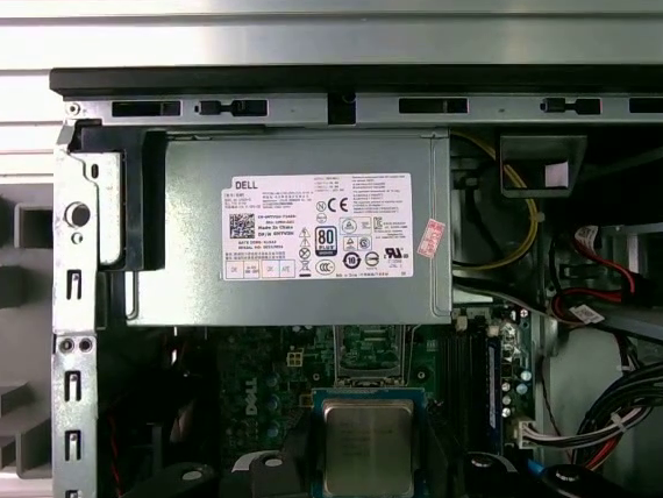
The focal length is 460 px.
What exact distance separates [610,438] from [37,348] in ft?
1.29

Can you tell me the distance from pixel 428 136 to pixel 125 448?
17.7 centimetres

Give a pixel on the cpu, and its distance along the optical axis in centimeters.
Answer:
(369, 448), 14.5 centimeters

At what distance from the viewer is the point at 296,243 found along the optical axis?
188mm

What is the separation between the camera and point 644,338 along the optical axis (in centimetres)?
23.7

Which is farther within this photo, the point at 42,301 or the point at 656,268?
the point at 42,301

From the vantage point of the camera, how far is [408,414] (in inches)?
5.65

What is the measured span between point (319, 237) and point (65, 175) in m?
0.10

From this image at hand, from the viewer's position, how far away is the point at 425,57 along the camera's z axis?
1.144 feet

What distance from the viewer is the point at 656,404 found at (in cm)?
26.0

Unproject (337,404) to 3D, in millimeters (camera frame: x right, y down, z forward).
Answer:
(2, 50, 148)

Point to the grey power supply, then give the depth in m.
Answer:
(307, 228), 0.188 m

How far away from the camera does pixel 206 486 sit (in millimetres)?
99

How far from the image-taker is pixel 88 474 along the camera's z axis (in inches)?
6.82

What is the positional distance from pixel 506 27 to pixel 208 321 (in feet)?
1.04

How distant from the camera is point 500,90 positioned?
0.18m

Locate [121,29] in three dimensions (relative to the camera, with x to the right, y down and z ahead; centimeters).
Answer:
(-16.1, -16.8, 35.2)

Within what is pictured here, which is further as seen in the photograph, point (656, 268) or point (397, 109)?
point (656, 268)

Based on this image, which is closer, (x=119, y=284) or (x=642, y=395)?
(x=119, y=284)
